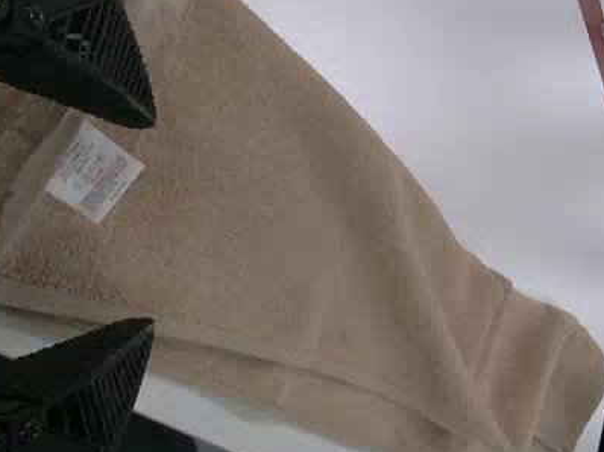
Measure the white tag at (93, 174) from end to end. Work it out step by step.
True span: about 3.0 cm
Endpoints: (72, 206), (115, 142)
Apparent span = sqrt((115 - 72)^2 + (206 - 142)^2) = 77 px
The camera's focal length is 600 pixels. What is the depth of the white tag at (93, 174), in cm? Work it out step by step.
Distance from the camera = focal length * true span / apparent span = 600 * 3.0 / 77 = 23.4 cm
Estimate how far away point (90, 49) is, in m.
0.139
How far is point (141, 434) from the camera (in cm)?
79.4
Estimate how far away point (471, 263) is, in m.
0.481
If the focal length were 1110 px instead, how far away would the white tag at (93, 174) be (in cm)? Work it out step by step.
Distance from the camera = focal length * true span / apparent span = 1110 * 3.0 / 77 = 43.2 cm
